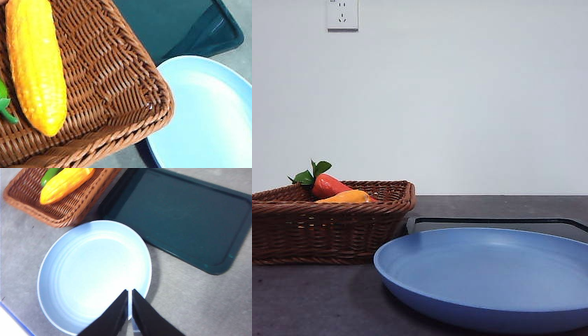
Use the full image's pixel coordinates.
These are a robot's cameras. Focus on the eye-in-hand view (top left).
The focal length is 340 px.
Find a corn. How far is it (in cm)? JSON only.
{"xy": [35, 62], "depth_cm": 28.6}
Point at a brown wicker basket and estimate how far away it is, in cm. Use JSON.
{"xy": [103, 65], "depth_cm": 34.7}
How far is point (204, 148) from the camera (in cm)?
39.4
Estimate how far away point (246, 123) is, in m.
0.445
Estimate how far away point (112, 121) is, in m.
0.338
